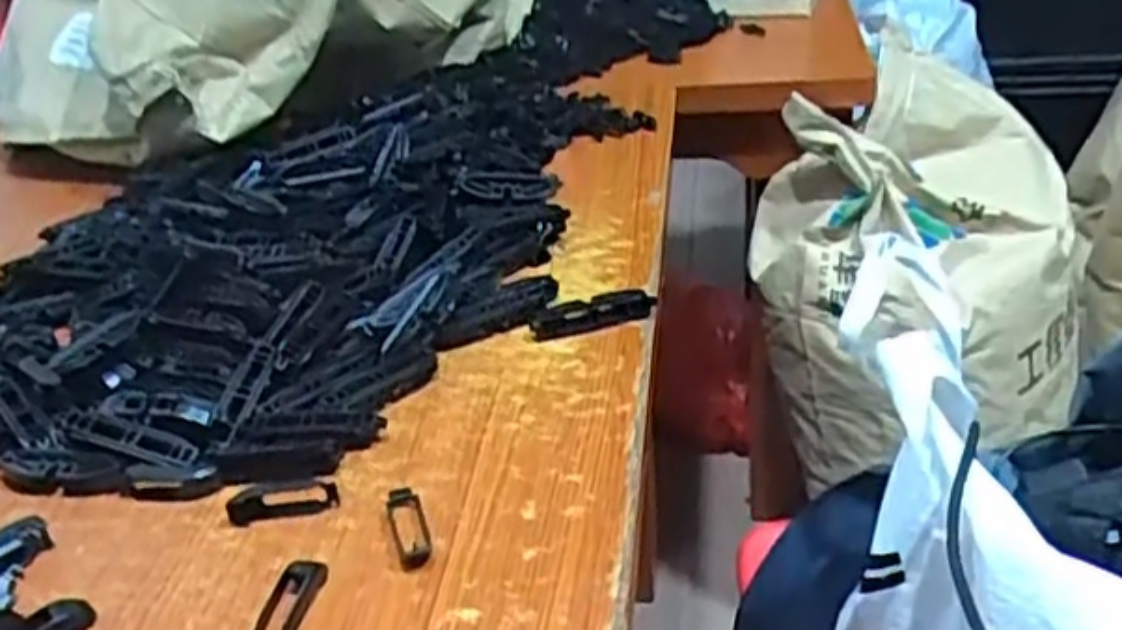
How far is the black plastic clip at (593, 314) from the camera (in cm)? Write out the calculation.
Endpoints: (530, 328), (657, 299)
True size ~ 8.4 cm
Apparent size = sqrt((657 - 530)**2 + (328 - 299)**2) = 130 px
Focal length ~ 1090 px
Depth = focal length * true size / apparent size = 1090 * 8.4 / 130 = 70.4 cm
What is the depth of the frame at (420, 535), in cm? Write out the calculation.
Endpoints: (397, 488), (420, 568)
True size ~ 4.2 cm
Apparent size = sqrt((420 - 397)**2 + (568 - 488)**2) = 83 px
Depth = focal length * true size / apparent size = 1090 * 4.2 / 83 = 55.2 cm
